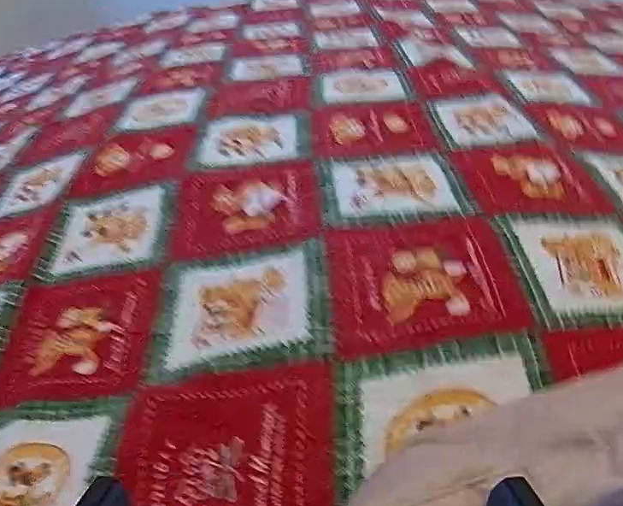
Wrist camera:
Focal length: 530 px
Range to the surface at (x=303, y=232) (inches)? 12.3 inches
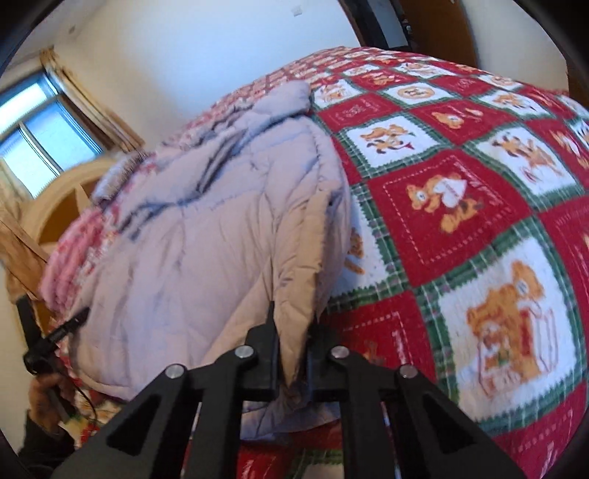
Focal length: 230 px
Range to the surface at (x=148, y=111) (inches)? 66.5 inches
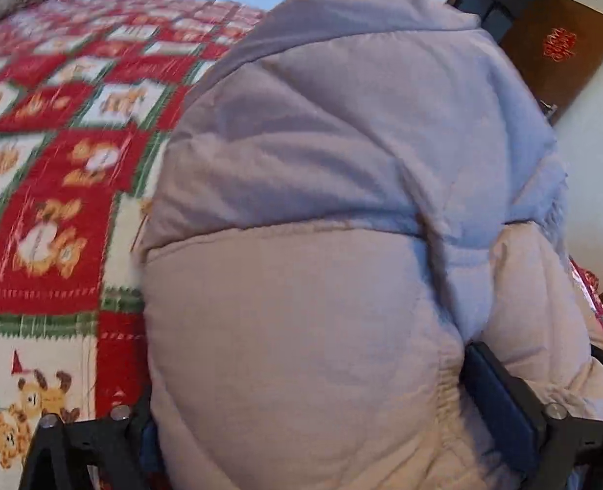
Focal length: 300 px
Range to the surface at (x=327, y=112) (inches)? 3.0 inches
